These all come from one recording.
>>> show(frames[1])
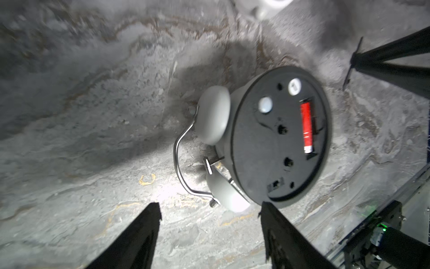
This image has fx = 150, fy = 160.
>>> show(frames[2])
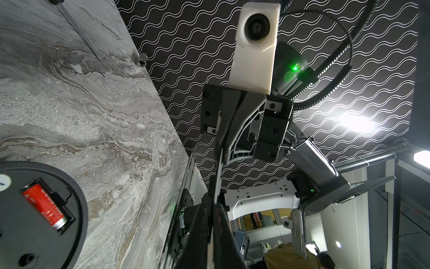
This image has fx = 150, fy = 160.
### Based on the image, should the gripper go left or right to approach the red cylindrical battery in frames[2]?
left

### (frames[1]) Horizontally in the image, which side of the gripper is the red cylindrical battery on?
right

